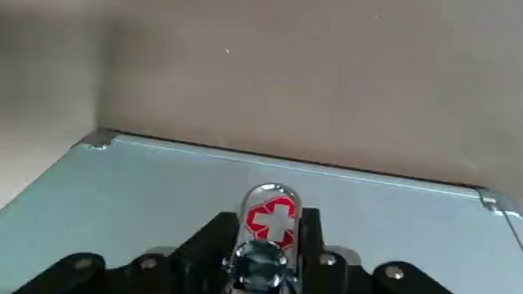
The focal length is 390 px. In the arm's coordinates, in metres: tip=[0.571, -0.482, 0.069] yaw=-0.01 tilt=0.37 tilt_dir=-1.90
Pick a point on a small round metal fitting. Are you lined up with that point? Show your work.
Small round metal fitting: at (261, 265)
Where the gripper would land: (267, 228)
Offset right in the picture ≈ 0.003 m
Offset up in the picture ≈ 0.009 m (as if seen from straight overhead; perspective puts the point's pixel below the landing spot)
Picture right, in the arm's axes = (cos(yaw), sin(yaw)) = (cos(-0.01), sin(-0.01)) = (1.000, -0.010)
Picture up, in the arm's axes = (-sin(yaw), cos(yaw)) = (0.010, 1.000)
Move = offset right * picture right + offset up * picture up = 0.003 * (1.000, -0.010) + 0.009 * (0.010, 1.000) = (0.003, 0.009) m
Goal = tip + move = (0.571, -0.482) + (0.003, 0.009) = (0.574, -0.473) m
Length of the move = sqrt(0.003^2 + 0.009^2) = 0.009 m
Lined up (within 0.02 m)? 0.009 < 0.02, so yes
